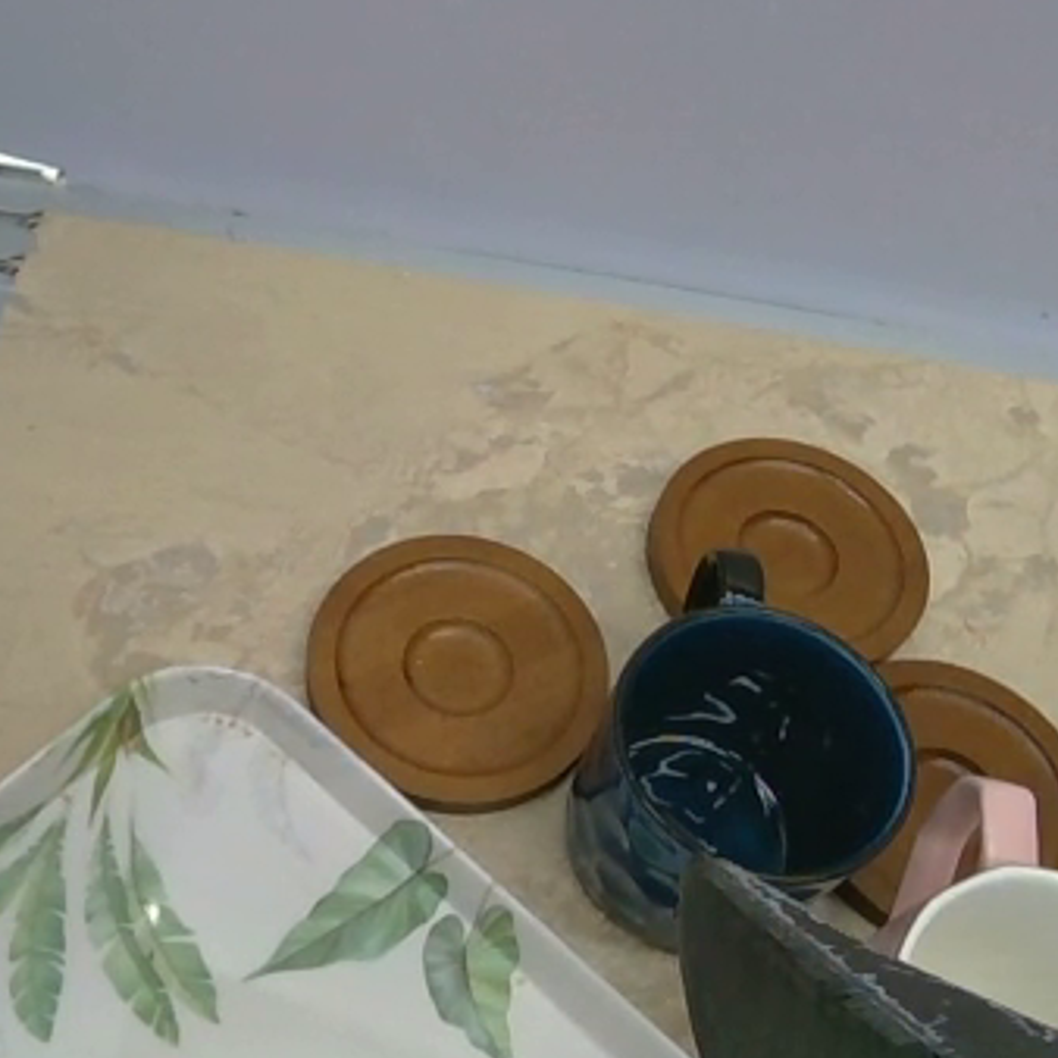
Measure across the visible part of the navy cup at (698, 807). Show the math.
Physical size: about 11.4 cm
Edges: (604, 911), (847, 645)
Size in pixels = sqrt((847 - 604)^2 + (911 - 645)^2) = 360 px
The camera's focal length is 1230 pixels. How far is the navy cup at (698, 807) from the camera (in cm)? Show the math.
Depth = focal length * physical size / size in pixels = 1230 * 11.4 / 360 = 39.0 cm
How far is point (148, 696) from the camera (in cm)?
42.5
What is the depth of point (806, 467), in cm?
49.5
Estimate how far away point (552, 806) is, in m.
0.428
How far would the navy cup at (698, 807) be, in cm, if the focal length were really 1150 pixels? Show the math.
Depth = focal length * physical size / size in pixels = 1150 * 11.4 / 360 = 36.4 cm
